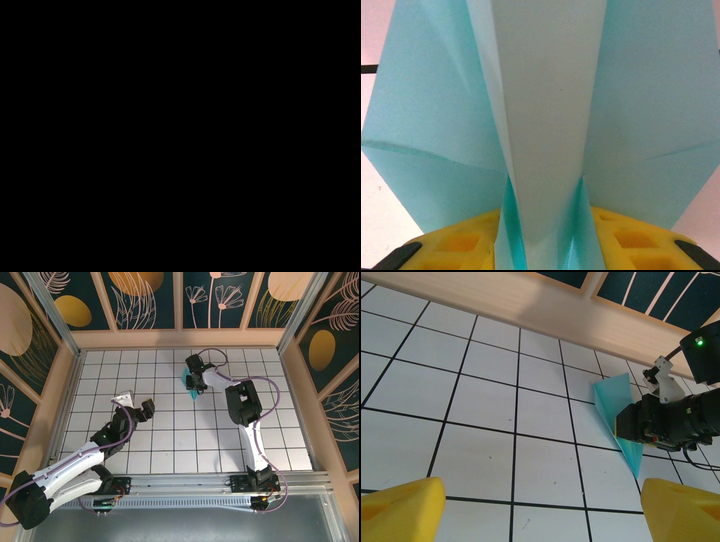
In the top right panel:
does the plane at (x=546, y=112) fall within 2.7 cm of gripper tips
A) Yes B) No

B

